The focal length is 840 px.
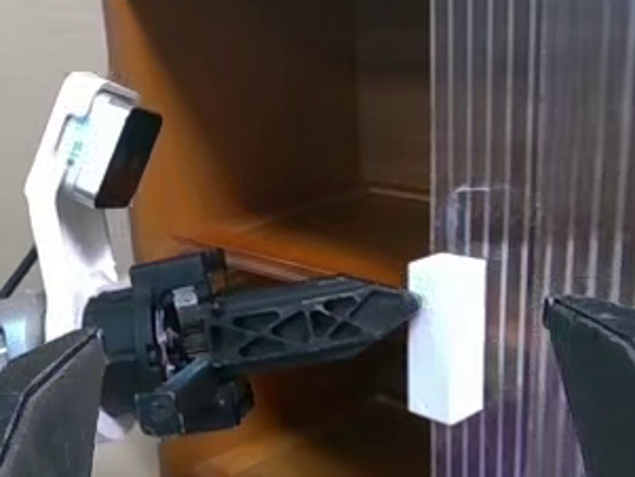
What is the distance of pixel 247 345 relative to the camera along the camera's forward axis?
275 mm

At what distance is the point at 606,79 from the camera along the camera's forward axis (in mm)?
258

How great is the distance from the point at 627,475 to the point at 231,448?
17.30 inches

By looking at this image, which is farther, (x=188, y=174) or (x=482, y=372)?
(x=188, y=174)

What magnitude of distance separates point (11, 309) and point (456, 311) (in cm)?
15.8

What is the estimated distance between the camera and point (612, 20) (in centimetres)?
25.3

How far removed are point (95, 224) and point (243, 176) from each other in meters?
0.205

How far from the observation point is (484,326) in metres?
0.285

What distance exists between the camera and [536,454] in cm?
28.5

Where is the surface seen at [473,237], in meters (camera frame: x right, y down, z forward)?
(0.052, 0.000, 0.286)

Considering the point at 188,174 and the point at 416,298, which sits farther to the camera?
the point at 188,174

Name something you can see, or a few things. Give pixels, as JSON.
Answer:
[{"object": "inner shelf", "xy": [296, 222]}]

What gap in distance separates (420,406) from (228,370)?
70 mm

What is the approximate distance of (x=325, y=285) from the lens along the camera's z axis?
0.277 m

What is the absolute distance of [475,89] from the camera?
0.928 feet

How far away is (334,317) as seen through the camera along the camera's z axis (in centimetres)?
27.8

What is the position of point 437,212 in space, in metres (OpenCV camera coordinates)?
(0.041, -0.009, 0.295)

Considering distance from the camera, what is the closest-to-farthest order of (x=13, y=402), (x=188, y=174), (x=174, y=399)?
(x=13, y=402) → (x=174, y=399) → (x=188, y=174)
